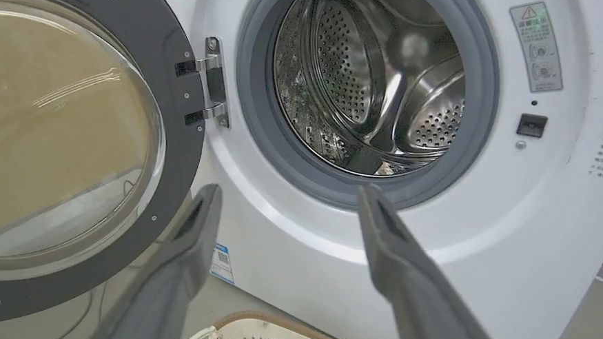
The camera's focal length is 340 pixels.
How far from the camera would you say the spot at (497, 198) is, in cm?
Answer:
About 39 cm.
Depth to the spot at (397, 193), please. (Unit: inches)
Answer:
It's 18 in away.
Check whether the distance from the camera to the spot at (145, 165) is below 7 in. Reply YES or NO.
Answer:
NO
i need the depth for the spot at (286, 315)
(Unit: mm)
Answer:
695 mm.
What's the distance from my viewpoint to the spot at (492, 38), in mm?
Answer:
It's roughly 338 mm from the lens.
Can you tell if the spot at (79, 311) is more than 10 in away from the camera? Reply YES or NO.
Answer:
YES
